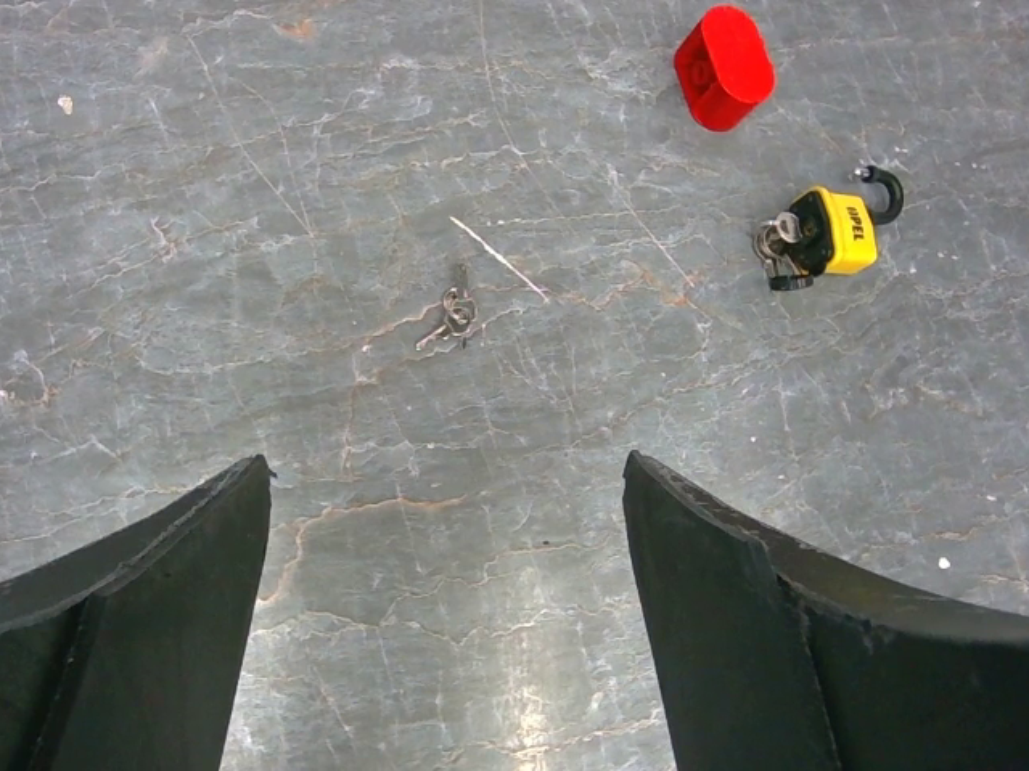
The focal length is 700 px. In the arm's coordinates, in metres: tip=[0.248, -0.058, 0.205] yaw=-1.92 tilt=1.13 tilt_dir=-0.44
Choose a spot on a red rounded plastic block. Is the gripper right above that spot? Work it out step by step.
Red rounded plastic block: at (724, 68)
Going straight down, the gripper lands at: (374, 522)
Gap right in the image: about 0.187 m
Gap up in the image: about 0.254 m
Image right, in the arm's axes = (cos(yaw), sin(yaw)) = (cos(-1.92), sin(-1.92)) = (-0.342, -0.940)
Image up, in the arm's axes = (-sin(yaw), cos(yaw)) = (0.940, -0.342)
Move = gap right * image right + gap up * image up = 0.187 * (-0.342, -0.940) + 0.254 * (0.940, -0.342) = (0.175, -0.263) m
New position = tip + move = (0.248, -0.058) + (0.175, -0.263) = (0.423, -0.321) m
Distance to move = sqrt(0.175^2 + (-0.263)^2) = 0.316 m
Lined up (within 0.02 m)? 0.316 >= 0.02, so no
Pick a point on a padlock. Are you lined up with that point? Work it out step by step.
Padlock: at (819, 240)
Going straight down, the gripper lands at: (374, 522)
Gap right in the image: about 0.245 m
Gap up in the image: about 0.160 m
Image right, in the arm's axes = (cos(yaw), sin(yaw)) = (cos(-1.92), sin(-1.92)) = (-0.342, -0.940)
Image up, in the arm's axes = (-sin(yaw), cos(yaw)) = (0.940, -0.342)
Move = gap right * image right + gap up * image up = 0.245 * (-0.342, -0.940) + 0.160 * (0.940, -0.342) = (0.067, -0.285) m
New position = tip + move = (0.248, -0.058) + (0.067, -0.285) = (0.315, -0.343) m
Distance to move = sqrt(0.067^2 + (-0.285)^2) = 0.293 m
Lined up (within 0.02 m)? 0.293 >= 0.02, so no
